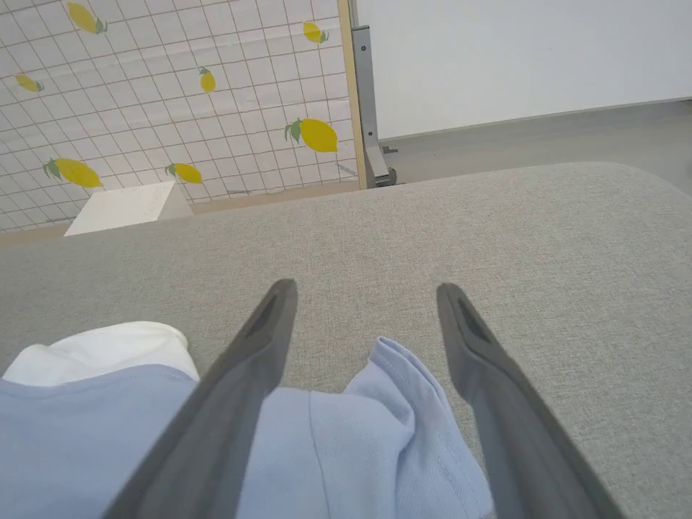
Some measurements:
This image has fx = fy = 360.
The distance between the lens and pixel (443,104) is 0.913m.
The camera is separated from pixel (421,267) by 0.285m.
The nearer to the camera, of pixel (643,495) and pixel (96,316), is pixel (643,495).
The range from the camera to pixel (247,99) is 0.706m.
